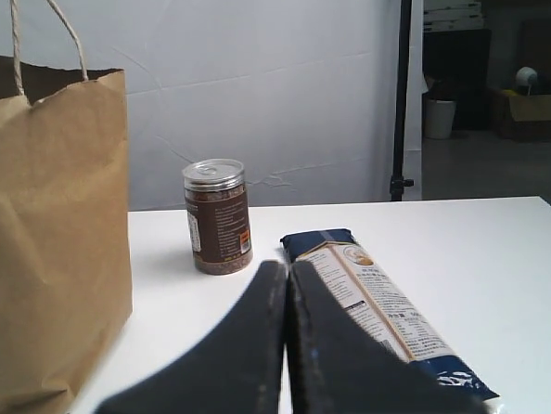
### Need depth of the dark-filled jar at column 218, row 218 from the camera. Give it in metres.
The depth is 0.517m.

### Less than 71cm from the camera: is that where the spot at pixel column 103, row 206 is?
yes

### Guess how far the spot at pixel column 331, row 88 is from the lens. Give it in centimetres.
I'd say 89.4cm.

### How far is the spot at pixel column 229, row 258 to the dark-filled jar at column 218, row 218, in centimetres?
Somewhere around 5.4cm.

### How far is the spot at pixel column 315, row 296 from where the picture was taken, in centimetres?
Its depth is about 9.5cm.

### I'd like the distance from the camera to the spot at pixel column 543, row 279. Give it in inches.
Roughly 19.7in.

